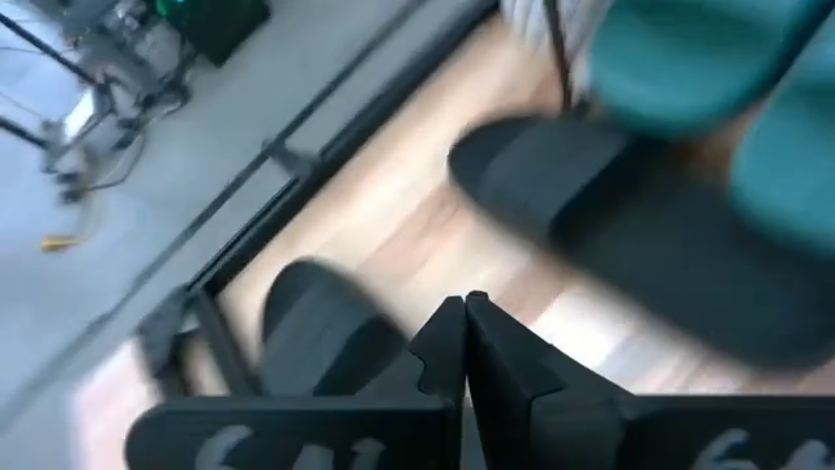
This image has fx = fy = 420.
### Taking the top-left corner as the origin, which would have the maximum y pixel coordinate, the teal slide @ (688,58) or the black slide @ (576,183)?
the black slide

### When packing items in order from the camera's right side to its left side, would the gripper be packed before the black slide @ (576,183)?
no

### Imagine arms parked at each side of the frame. Which arm, right or left, would need to stretch more to reach the black slide @ (576,183)?
left

### Scanning upward from the bottom edge of the image, which of the black slide @ (576,183) or the teal slide @ (688,58) do you hit first?
the black slide

